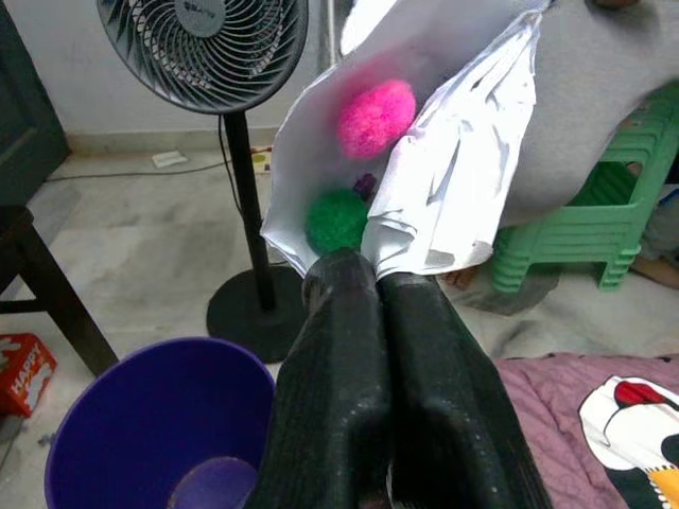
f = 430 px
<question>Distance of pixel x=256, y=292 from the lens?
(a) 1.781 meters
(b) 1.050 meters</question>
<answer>(b) 1.050 meters</answer>
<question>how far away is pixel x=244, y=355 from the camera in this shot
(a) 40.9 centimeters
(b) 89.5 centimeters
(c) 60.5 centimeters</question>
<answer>(c) 60.5 centimeters</answer>
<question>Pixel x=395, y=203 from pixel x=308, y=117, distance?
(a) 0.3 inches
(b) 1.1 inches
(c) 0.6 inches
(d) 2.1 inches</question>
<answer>(b) 1.1 inches</answer>
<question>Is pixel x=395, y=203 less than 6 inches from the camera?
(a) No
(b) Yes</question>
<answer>(b) Yes</answer>
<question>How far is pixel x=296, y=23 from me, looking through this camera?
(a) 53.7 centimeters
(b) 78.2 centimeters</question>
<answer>(a) 53.7 centimeters</answer>
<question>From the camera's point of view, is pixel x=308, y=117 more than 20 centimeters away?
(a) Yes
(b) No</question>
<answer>(b) No</answer>
